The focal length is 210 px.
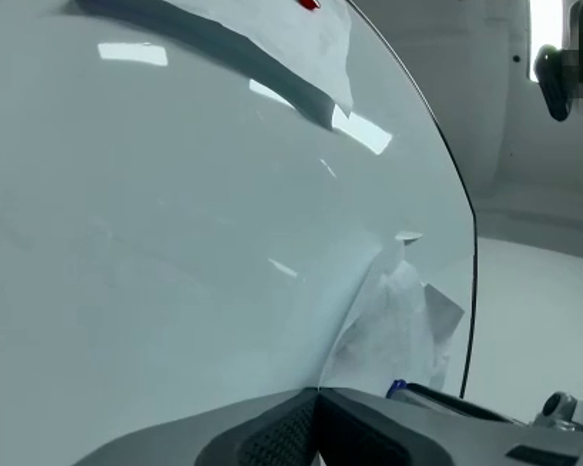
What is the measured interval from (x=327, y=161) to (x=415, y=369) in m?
0.193

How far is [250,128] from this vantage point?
0.370ft

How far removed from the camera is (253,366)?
0.262 ft

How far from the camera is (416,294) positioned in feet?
0.547

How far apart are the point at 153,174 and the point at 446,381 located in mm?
366

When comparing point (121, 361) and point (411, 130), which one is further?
point (411, 130)

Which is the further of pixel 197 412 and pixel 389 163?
pixel 389 163

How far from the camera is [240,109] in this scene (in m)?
0.113

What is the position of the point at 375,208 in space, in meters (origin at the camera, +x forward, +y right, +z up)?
(0.164, 0.066, 0.021)

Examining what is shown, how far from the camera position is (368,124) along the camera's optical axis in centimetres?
19.4

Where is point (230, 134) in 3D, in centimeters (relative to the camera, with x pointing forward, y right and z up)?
(10.5, -3.0, 4.9)

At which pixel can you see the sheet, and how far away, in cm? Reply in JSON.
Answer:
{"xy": [392, 325], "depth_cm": 14.0}

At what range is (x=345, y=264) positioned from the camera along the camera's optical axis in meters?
0.129

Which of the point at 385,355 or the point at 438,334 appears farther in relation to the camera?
the point at 438,334

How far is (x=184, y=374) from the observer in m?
0.065

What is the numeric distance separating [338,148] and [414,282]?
127 mm

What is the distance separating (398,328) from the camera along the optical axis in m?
0.143
